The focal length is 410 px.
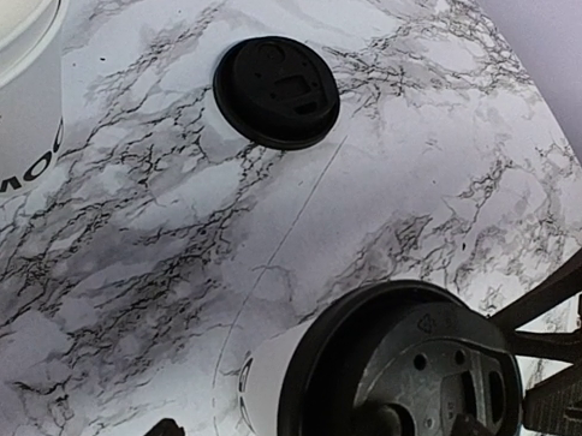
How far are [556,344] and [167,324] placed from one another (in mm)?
198

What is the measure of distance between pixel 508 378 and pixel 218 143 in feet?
0.66

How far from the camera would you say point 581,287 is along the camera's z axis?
15.6 cm

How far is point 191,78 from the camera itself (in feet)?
0.82

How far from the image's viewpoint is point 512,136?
37.1 cm

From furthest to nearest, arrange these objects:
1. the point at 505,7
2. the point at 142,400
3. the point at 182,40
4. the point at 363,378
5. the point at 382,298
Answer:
1. the point at 505,7
2. the point at 182,40
3. the point at 142,400
4. the point at 382,298
5. the point at 363,378

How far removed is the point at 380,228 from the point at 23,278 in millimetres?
220

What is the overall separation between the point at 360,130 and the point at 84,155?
0.19 meters

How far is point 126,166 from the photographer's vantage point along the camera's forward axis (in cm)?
21.8

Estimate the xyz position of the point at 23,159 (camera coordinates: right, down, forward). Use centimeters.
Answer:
(-12.1, -2.7, 15.6)

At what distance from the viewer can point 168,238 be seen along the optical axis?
0.21 meters

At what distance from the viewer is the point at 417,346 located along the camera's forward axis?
0.11m

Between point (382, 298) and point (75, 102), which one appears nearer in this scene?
point (382, 298)

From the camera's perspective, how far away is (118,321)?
192 mm

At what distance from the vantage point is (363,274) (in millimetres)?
253

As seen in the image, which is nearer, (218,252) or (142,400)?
(142,400)

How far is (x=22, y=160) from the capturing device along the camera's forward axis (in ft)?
0.51

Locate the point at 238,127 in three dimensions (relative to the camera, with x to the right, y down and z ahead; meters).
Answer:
(-0.033, -0.056, 0.248)

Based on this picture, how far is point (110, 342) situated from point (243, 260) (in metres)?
0.09

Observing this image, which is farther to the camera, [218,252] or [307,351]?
[218,252]

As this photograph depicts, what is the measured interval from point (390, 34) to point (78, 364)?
0.35 metres

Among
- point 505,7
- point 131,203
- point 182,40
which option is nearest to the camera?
point 131,203

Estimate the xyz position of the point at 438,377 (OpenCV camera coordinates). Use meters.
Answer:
(0.043, 0.047, 0.107)
